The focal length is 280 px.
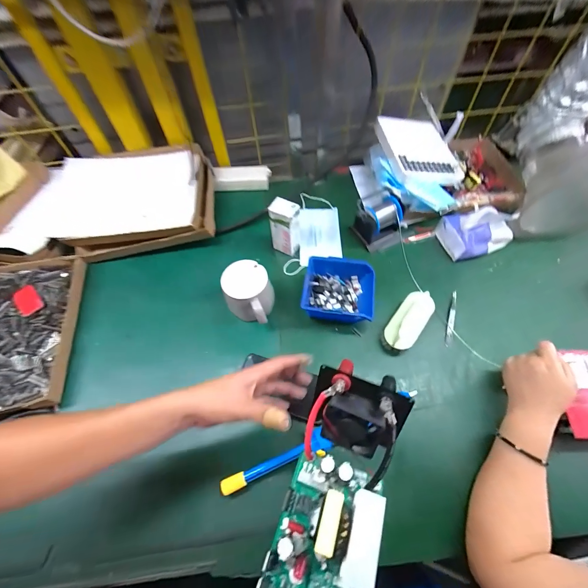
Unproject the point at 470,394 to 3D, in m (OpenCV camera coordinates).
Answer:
(0.293, 0.166, 0.472)

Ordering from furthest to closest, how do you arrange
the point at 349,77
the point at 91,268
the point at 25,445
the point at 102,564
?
1. the point at 91,268
2. the point at 349,77
3. the point at 102,564
4. the point at 25,445

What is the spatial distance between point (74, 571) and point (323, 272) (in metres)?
0.59

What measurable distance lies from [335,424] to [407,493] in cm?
23.8

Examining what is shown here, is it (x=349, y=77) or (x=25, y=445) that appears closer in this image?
(x=25, y=445)

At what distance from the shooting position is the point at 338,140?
2.478 feet

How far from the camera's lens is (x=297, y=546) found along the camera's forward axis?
0.943 feet

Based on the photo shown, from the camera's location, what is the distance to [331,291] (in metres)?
0.57

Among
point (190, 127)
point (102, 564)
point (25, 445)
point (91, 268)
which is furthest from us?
point (190, 127)

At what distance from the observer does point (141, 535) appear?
1.358 feet

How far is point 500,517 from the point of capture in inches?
14.49

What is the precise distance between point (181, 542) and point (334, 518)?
27.7 centimetres

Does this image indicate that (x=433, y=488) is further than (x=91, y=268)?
No

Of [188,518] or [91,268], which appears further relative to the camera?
[91,268]

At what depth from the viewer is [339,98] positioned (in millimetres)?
658

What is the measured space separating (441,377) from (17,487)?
58.0 centimetres

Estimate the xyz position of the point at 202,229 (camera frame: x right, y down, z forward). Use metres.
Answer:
(-0.199, -0.139, 0.617)

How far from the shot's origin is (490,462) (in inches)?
15.99

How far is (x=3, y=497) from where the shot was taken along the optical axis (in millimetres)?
298

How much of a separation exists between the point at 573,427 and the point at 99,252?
0.93 m

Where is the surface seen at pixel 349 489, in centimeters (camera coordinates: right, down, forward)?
(6.1, 21.3, 31.0)

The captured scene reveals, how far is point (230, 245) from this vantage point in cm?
67.8

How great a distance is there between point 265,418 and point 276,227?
1.279ft
